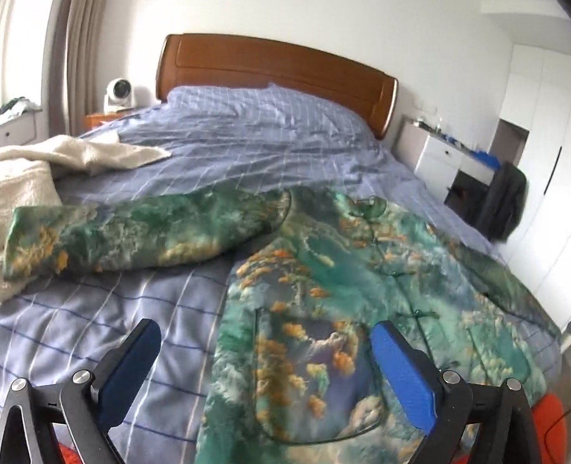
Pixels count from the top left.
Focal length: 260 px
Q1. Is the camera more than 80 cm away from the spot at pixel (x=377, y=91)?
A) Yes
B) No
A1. A) Yes

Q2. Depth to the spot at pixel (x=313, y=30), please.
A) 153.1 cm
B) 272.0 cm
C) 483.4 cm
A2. A) 153.1 cm

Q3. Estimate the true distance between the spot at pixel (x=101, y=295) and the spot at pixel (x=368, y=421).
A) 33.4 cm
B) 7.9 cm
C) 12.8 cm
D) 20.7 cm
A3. A) 33.4 cm

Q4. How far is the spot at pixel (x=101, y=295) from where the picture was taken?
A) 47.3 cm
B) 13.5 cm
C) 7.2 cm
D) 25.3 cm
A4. D) 25.3 cm

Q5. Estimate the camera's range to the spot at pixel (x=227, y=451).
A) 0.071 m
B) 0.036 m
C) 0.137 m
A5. C) 0.137 m

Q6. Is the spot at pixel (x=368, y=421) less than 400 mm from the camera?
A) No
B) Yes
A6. B) Yes

